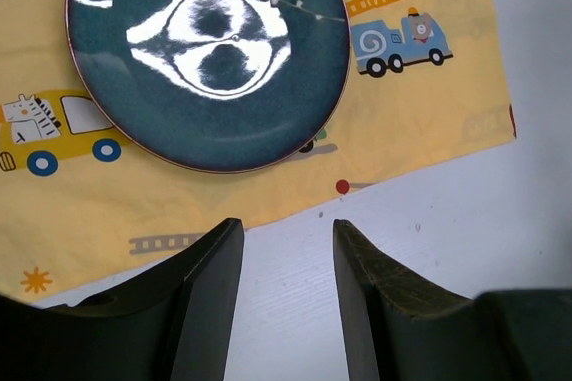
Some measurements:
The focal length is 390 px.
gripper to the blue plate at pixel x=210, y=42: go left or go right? left
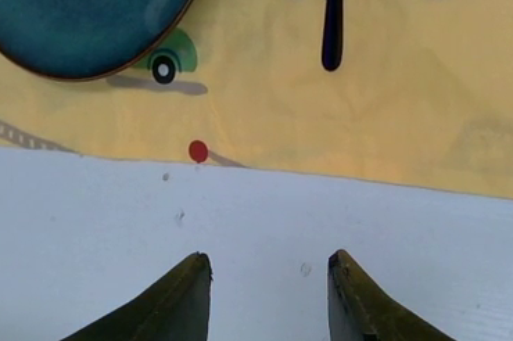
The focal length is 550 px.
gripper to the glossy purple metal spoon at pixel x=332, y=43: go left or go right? right
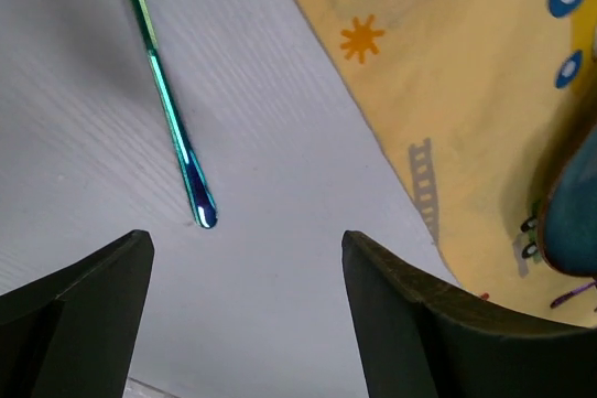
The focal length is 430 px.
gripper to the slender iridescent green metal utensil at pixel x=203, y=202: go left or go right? left
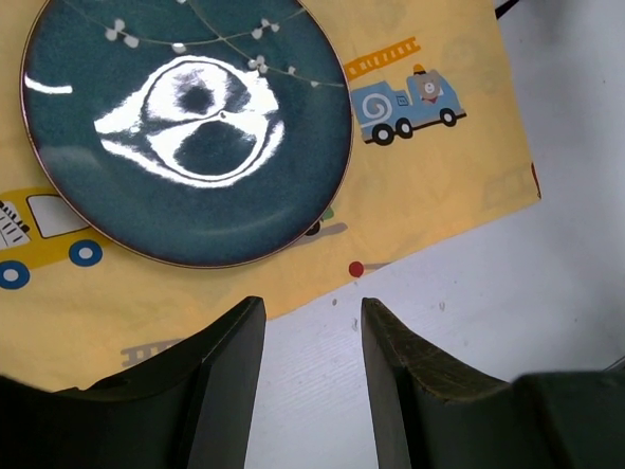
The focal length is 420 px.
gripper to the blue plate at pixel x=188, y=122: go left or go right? left
